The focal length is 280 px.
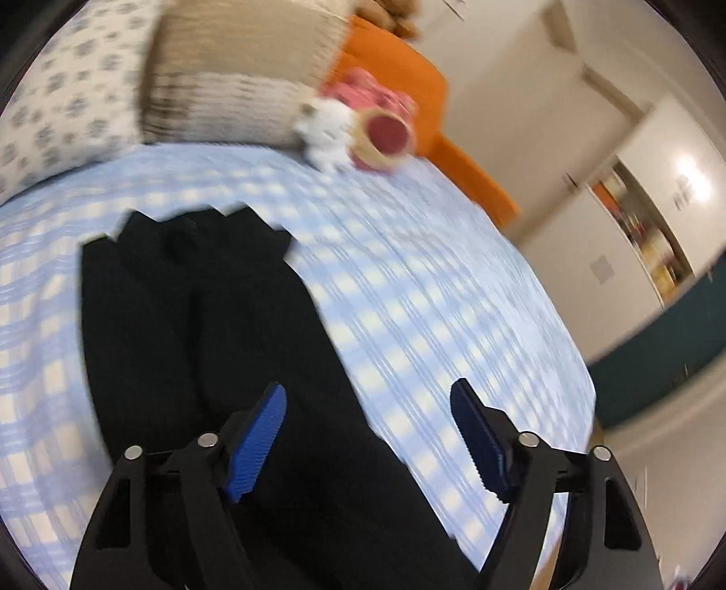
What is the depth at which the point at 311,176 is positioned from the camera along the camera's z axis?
20.85 inches

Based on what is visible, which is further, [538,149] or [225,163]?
[538,149]

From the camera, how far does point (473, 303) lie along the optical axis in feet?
1.751

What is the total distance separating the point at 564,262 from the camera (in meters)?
1.589

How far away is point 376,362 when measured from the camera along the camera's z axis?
341 mm

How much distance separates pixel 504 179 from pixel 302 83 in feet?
7.820

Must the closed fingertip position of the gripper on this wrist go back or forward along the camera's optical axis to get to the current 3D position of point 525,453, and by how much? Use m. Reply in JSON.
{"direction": "back", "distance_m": 0.066}

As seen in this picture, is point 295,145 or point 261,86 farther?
point 295,145

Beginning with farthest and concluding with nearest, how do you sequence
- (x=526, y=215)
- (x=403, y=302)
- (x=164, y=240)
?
(x=526, y=215), (x=403, y=302), (x=164, y=240)

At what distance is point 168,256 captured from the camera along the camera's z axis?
0.826 ft

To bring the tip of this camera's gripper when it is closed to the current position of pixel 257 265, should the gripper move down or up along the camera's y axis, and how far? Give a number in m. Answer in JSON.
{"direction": "up", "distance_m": 0.084}

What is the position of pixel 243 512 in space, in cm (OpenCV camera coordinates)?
(-9.6, 16.3, 16.4)

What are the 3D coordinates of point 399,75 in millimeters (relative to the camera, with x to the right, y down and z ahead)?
(117, -767, 676)

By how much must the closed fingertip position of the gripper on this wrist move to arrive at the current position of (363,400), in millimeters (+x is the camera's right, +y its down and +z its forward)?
(0, 68, 170)

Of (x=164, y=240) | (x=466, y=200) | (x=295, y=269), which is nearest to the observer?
(x=164, y=240)

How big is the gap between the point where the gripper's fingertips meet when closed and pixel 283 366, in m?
0.147

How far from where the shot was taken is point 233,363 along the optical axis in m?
0.228

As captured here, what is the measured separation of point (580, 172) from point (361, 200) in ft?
7.558

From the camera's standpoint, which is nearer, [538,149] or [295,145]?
[295,145]

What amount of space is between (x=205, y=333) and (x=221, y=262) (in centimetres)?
9.1

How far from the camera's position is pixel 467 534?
246 millimetres

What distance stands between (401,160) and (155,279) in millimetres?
726

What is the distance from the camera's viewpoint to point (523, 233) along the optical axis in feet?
6.964

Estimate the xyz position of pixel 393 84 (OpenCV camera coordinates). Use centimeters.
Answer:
(9.5, -72.1, 68.3)

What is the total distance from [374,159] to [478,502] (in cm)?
77.4

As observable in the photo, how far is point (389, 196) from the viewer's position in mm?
661

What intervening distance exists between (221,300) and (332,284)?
15.9cm
